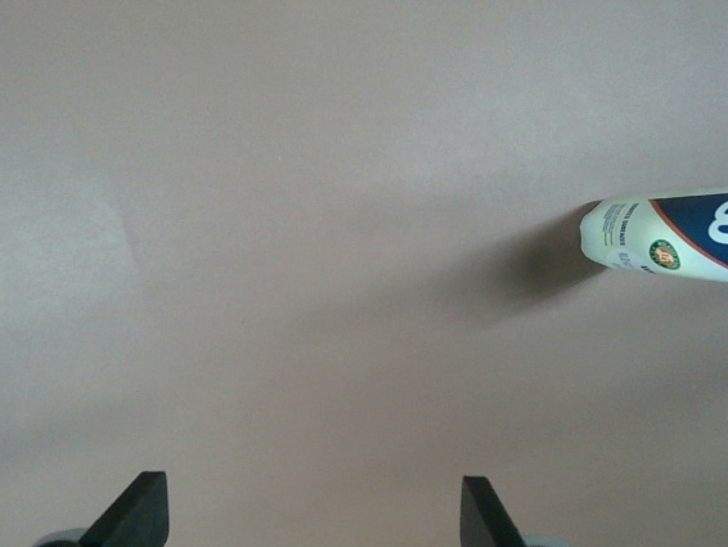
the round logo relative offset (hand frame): Right: 274 mm, up: 90 mm, forward: 255 mm
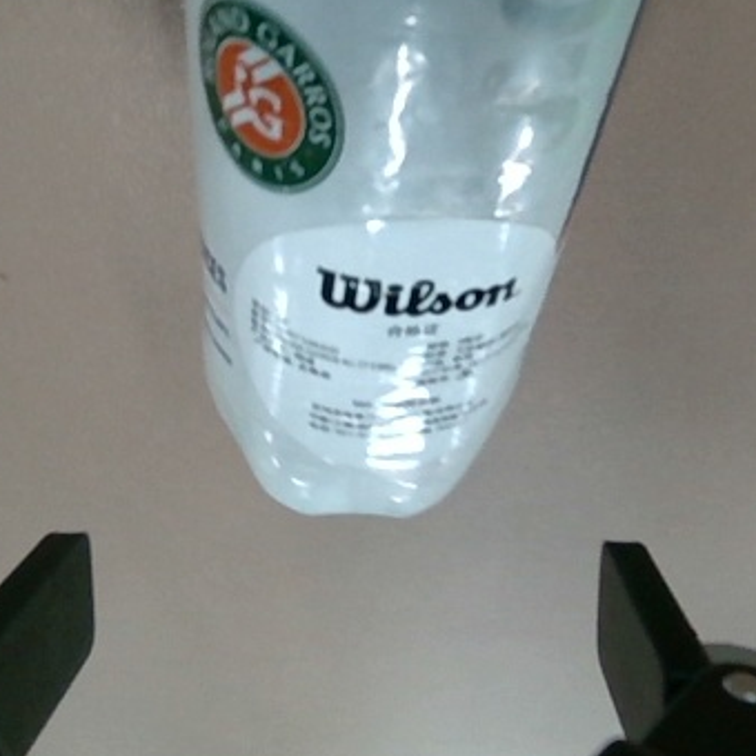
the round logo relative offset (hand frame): Left: 7 mm, up: 89 mm, back: 37 mm
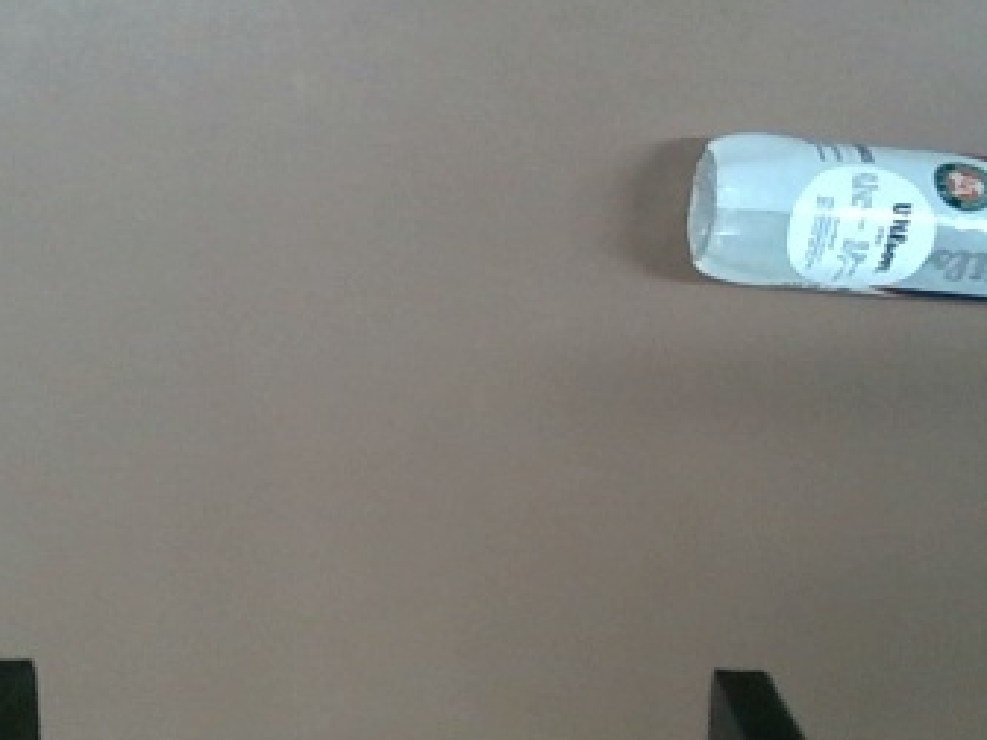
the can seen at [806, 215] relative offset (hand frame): Right: 179 mm, up: 70 mm, forward: 381 mm
